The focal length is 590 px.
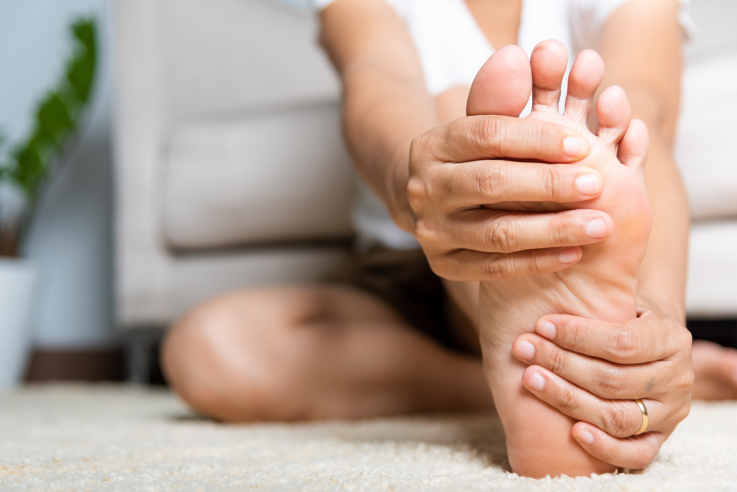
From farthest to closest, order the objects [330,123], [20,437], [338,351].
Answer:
[330,123] > [338,351] > [20,437]

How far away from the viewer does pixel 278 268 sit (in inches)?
43.7

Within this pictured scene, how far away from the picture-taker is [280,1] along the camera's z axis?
163 centimetres

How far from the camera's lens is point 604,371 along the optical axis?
1.11 feet

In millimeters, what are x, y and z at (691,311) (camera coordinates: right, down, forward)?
(448, 91, 819)

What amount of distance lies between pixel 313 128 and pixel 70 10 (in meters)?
1.13

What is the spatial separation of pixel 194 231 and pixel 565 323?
0.89 m

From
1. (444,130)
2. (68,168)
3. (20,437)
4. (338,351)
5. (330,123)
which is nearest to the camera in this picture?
(444,130)

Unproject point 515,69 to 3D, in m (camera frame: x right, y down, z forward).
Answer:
(0.08, -0.09, 0.32)

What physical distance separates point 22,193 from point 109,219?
0.75ft

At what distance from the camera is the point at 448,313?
0.79 m

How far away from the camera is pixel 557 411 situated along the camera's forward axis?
1.19 ft

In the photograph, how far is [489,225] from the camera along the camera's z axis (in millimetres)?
326

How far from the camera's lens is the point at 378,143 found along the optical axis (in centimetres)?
47

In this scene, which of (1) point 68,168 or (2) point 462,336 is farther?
(1) point 68,168

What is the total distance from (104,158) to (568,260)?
5.30 ft

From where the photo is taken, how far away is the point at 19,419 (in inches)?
30.0

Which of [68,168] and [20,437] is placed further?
[68,168]

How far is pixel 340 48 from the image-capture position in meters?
0.67

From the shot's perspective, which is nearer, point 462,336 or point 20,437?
point 20,437

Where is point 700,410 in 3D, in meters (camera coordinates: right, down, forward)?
(0.35, 0.18, 0.63)

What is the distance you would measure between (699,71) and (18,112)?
1.73 metres

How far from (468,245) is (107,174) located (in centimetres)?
156
